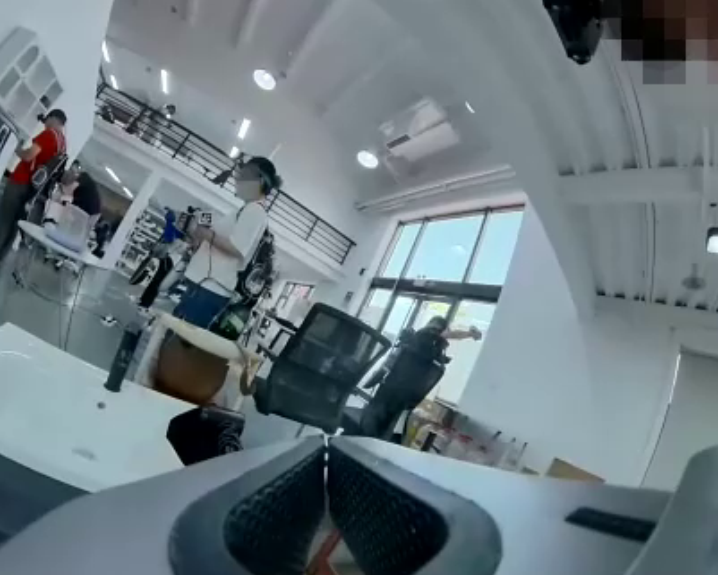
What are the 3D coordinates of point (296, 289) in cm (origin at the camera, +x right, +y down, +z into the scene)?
(-170.7, 3.9, 721.5)

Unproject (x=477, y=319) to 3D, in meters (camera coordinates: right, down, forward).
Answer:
(1.947, 0.509, 4.287)

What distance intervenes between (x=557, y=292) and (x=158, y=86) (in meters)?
8.082

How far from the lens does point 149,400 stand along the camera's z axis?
560 mm

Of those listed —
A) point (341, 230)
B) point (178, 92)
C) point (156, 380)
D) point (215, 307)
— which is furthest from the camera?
point (341, 230)

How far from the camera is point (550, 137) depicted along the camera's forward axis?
151.0 centimetres

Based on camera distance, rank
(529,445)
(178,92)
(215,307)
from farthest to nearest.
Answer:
1. (178,92)
2. (529,445)
3. (215,307)

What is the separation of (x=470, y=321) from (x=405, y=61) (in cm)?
452.2

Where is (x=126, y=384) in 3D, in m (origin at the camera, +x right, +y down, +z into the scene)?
(-0.628, 0.258, 0.547)

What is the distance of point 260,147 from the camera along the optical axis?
18.329ft

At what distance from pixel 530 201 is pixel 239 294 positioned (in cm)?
216.4

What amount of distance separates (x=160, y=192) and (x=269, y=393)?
5.731 meters

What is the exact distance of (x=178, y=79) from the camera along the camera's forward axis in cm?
410.5

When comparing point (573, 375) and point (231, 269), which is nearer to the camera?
point (231, 269)

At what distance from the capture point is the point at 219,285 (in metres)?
1.303

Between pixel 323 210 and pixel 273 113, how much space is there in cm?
258.2

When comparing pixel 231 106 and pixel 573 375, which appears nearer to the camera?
pixel 573 375

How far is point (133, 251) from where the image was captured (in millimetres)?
4309

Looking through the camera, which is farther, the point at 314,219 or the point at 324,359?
the point at 314,219

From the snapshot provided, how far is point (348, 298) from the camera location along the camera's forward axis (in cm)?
652.1

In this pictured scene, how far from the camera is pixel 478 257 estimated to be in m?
4.837

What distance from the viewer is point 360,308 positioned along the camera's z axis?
6266 millimetres

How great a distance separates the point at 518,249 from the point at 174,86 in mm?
7248
